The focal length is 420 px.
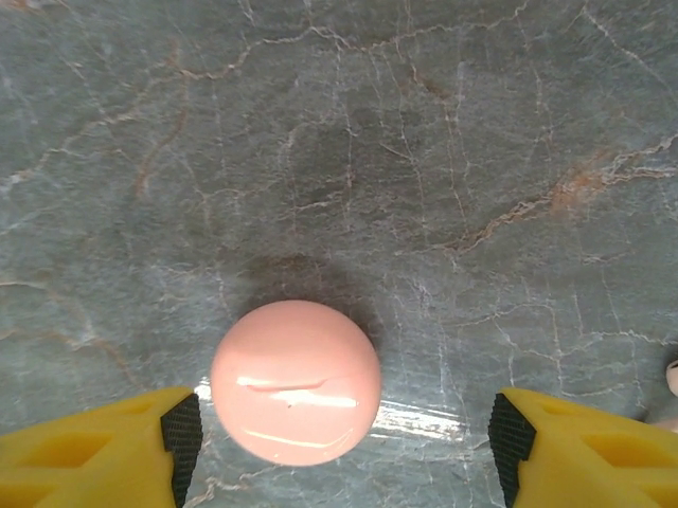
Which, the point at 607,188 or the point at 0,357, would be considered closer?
the point at 607,188

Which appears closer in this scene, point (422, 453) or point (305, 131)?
point (305, 131)

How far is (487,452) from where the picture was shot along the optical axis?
13.5cm

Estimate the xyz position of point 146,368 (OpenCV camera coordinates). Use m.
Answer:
(-0.065, 0.039, 0.135)

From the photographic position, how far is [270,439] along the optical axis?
116 millimetres

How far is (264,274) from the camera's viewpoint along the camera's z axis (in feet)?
0.41

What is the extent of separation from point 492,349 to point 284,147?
0.09m

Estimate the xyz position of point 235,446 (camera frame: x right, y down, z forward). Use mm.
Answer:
(-37, 67, 140)

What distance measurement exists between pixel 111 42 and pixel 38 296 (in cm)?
8.2

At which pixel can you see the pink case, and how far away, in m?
(295,381), 0.110 m

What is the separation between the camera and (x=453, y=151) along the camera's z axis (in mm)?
114

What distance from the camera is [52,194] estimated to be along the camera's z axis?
0.405 feet

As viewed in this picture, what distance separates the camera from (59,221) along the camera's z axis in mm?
125

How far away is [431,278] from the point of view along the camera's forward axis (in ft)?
0.40

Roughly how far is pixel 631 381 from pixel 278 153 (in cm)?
12.7

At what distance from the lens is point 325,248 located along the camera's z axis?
0.402 ft

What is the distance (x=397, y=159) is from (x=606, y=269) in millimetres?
68
